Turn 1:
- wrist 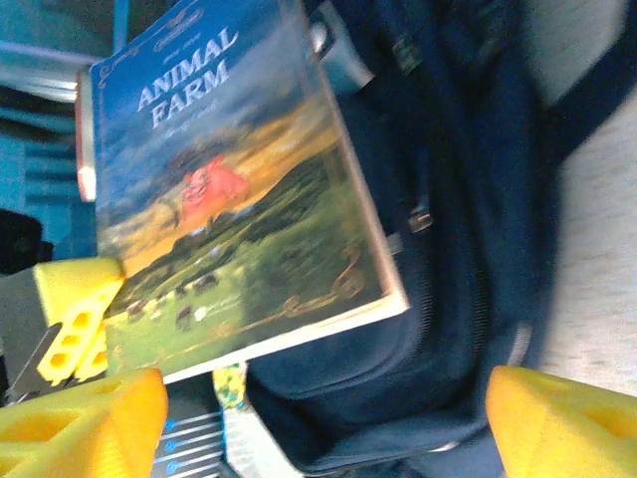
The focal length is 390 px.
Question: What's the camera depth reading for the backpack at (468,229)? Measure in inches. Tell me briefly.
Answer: I'd estimate 6.9 inches.

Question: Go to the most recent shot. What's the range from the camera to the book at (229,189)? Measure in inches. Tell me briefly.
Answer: Estimated at 7.0 inches.

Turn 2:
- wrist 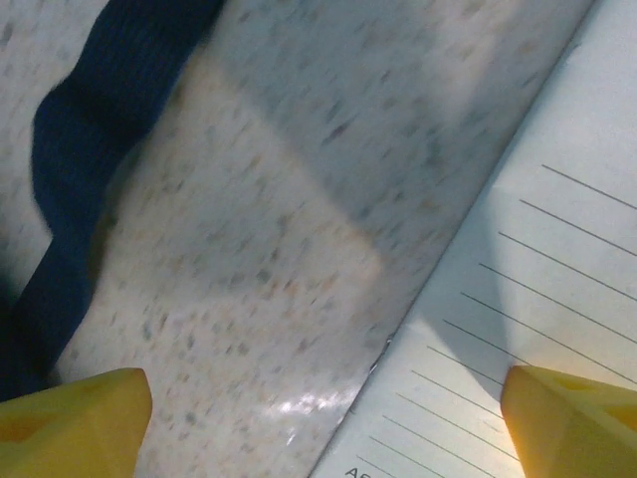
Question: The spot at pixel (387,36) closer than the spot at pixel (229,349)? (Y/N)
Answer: Y

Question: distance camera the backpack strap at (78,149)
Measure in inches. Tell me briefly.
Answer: Around 4.0 inches.

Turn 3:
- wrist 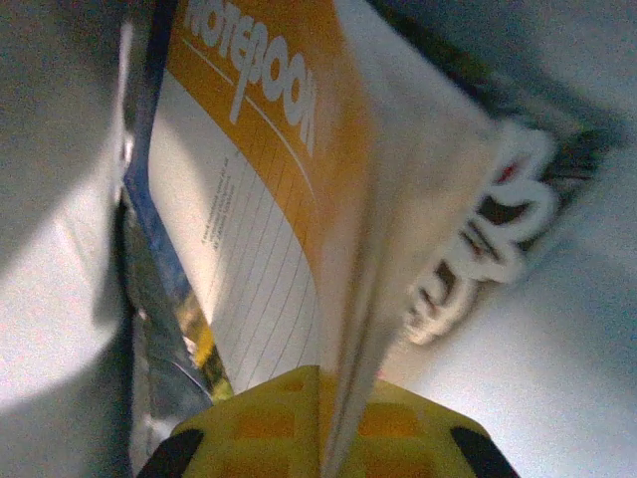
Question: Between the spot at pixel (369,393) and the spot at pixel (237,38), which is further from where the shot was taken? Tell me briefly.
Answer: The more distant is the spot at pixel (237,38).

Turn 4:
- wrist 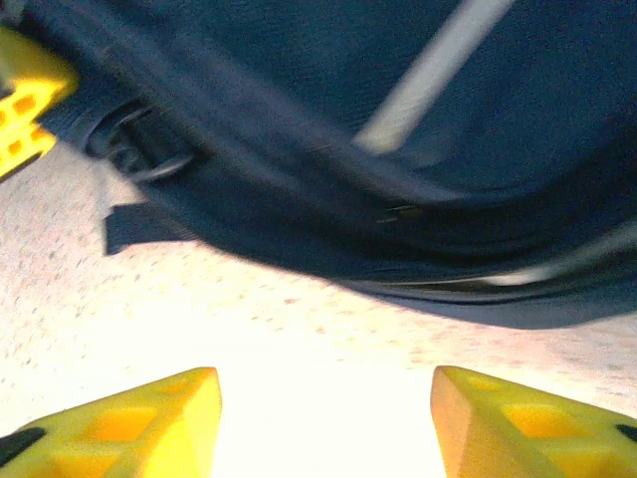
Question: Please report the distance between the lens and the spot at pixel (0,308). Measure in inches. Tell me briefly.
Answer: 10.9 inches from the camera.

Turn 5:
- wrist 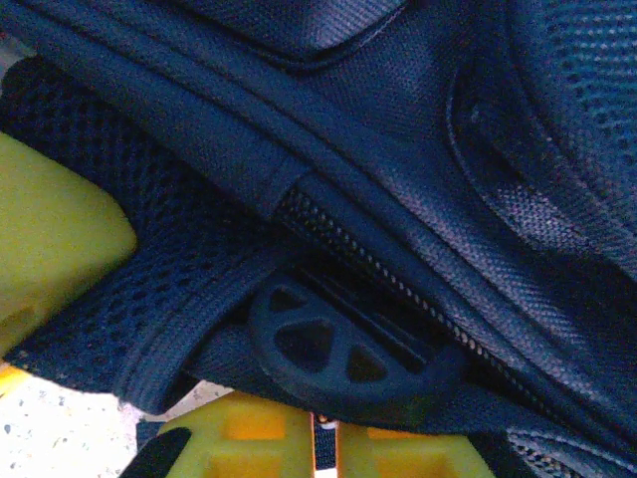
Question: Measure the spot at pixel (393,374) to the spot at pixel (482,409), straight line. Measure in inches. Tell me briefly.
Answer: approx 0.7 inches

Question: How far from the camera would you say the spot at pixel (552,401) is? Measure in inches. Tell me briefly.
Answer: That's 2.7 inches.

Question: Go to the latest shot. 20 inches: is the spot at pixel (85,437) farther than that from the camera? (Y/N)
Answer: N

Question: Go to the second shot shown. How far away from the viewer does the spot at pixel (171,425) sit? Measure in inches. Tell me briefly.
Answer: Somewhere near 5.1 inches.

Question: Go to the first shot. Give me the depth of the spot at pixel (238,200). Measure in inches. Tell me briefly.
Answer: Close to 6.9 inches.

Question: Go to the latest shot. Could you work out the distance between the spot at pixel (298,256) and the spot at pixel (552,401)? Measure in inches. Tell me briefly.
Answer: ~2.1 inches

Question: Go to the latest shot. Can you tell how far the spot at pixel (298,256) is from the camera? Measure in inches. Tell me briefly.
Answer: Looks like 3.0 inches.

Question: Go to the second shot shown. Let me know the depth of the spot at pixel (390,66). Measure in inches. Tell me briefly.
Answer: Estimated at 3.3 inches.

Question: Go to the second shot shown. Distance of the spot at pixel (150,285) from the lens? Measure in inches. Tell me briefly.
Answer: About 4.7 inches.

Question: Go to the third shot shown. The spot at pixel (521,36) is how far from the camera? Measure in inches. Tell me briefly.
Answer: I'd estimate 3.2 inches.

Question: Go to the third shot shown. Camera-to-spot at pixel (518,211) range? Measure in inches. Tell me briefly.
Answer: The camera is 3.6 inches from the spot at pixel (518,211).

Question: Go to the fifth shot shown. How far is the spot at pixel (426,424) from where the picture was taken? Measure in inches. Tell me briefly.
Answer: Estimated at 2.5 inches.

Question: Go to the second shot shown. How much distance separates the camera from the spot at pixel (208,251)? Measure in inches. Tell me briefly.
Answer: Approximately 4.3 inches.

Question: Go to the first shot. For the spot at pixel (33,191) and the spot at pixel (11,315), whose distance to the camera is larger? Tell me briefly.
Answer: The spot at pixel (33,191), I'd say.

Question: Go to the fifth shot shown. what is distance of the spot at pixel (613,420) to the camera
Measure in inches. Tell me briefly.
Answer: Estimated at 2.7 inches.

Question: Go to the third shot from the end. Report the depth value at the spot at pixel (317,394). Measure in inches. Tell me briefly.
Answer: Roughly 3.0 inches from the viewpoint.

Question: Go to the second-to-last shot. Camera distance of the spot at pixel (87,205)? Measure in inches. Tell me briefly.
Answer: Estimated at 10.5 inches.

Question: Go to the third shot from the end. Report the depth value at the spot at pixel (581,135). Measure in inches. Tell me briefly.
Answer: It's about 3.1 inches away.

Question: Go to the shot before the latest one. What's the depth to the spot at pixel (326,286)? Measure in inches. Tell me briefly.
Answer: The camera is 8.6 inches from the spot at pixel (326,286).

